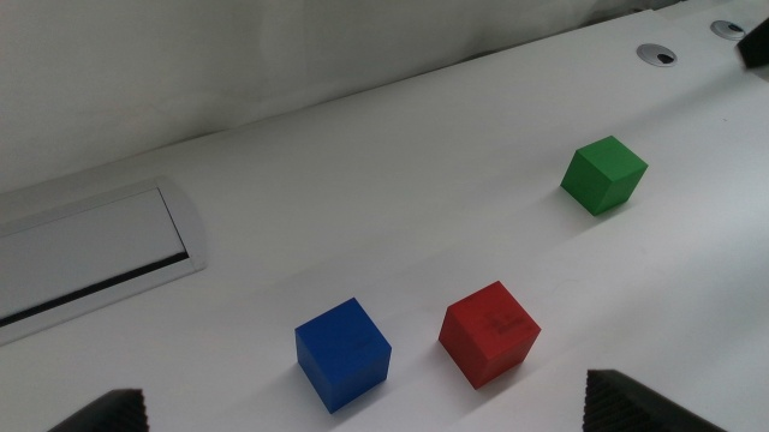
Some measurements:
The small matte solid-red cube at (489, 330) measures 65mm across.
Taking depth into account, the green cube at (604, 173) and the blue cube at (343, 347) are 282mm apart.
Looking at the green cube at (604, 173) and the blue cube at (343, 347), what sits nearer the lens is the blue cube.
